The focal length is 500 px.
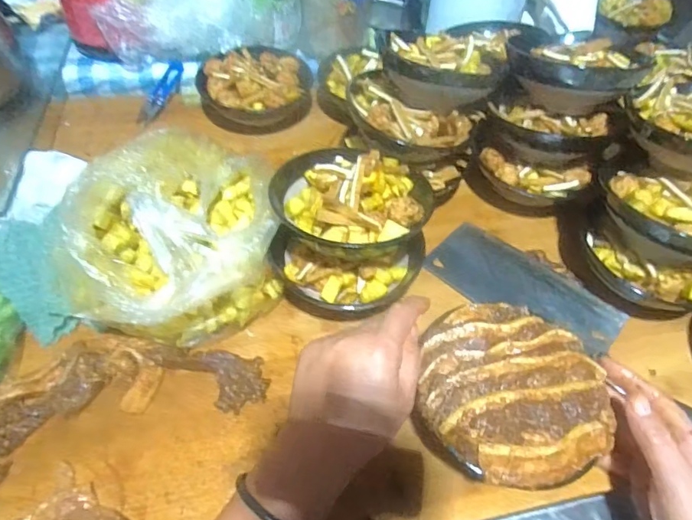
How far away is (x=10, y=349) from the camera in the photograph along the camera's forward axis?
396 mm

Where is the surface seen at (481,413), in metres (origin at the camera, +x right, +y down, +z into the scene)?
(0.083, 0.093, 0.309)

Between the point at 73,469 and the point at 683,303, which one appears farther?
the point at 683,303

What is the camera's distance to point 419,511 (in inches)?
13.46

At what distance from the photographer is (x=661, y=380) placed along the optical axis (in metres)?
0.405

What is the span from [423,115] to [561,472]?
0.312m

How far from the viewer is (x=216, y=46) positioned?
0.608 metres

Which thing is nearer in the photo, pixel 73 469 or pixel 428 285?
pixel 73 469

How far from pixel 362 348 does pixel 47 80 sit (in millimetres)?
527

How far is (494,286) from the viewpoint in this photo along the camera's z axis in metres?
0.461

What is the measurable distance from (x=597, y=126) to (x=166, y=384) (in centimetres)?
43.6

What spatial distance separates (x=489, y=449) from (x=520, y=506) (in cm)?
7.3

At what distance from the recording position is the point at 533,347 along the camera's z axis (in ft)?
1.134

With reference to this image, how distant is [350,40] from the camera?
2.135 feet

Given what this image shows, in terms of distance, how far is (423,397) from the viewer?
13.13 inches

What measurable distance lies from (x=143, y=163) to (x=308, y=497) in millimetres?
288

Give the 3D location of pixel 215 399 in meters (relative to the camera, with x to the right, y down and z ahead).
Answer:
(-0.098, 0.105, 0.389)

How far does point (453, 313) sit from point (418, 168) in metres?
0.167

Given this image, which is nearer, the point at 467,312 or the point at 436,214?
the point at 467,312

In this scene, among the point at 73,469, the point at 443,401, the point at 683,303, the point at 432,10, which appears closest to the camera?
the point at 443,401

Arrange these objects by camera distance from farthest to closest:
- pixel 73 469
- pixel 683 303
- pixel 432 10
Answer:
1. pixel 432 10
2. pixel 683 303
3. pixel 73 469

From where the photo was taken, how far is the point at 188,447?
368 mm

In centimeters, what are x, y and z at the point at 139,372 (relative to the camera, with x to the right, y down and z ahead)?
(-15.8, 8.5, 39.3)
